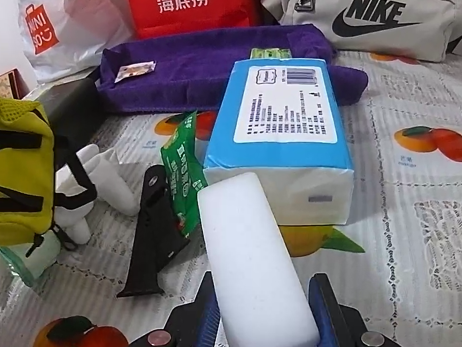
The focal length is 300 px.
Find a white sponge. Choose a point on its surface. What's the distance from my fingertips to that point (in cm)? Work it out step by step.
Where the fingertips would meet: at (268, 287), depth ≈ 12.9 cm
White sponge: at (255, 268), depth ≈ 10.5 cm
Ahead = object depth − fingertip depth = 10.5 − 12.9 = -2.4 cm
Right of the fingertips ≈ -0.5 cm
Down from the fingertips ≈ -1.4 cm
Total distance = √(ahead² + right² + down²) = √((-2.4)² + (-0.5)² + (-1.4)²) = 2.8 cm
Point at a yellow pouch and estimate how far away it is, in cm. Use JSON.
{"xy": [10, 175], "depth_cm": 14.8}
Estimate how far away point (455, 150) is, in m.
0.252
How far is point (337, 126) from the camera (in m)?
0.189
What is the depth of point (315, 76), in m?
0.235
